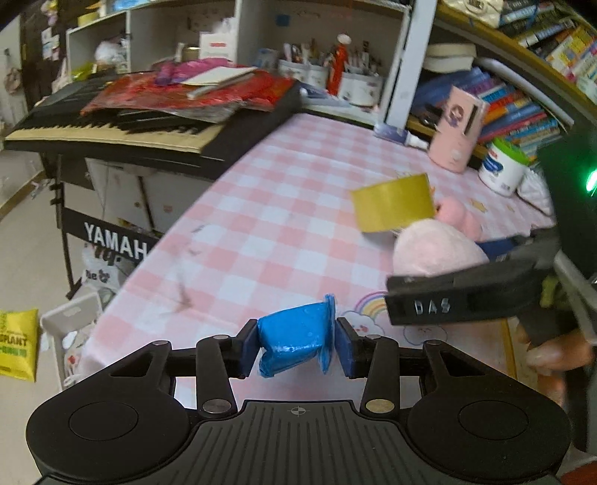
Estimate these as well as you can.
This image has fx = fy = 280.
Kindly provide the distance between the surface at x=368, y=207 and the surface at x=116, y=184.
A. 1.106 m
B. 3.411 m
C. 1.942 m
=> A
the depth at the surface at x=475, y=72?
A. 0.441 m
B. 0.696 m
C. 1.099 m
=> A
The surface at x=153, y=323 nearer to the lens than the surface at x=277, y=47?
A. Yes
B. No
=> A
How far away does the surface at x=368, y=207 sit from the point where this was shot?
A. 0.248 m
B. 0.367 m
C. 0.804 m
D. 0.543 m
=> A
How far off is the surface at x=116, y=184 from whoever took this picture?
A. 1.552 m
B. 0.578 m
C. 0.947 m
D. 2.541 m
=> C
What depth would a depth sensor at the camera report for the surface at x=390, y=101?
A. 0.295 m
B. 0.509 m
=> B
I need the actual distance from the surface at x=462, y=256 to the surface at x=153, y=323, not the on-screen one.
A. 0.085 m
B. 0.145 m
C. 0.247 m
D. 0.420 m
=> C
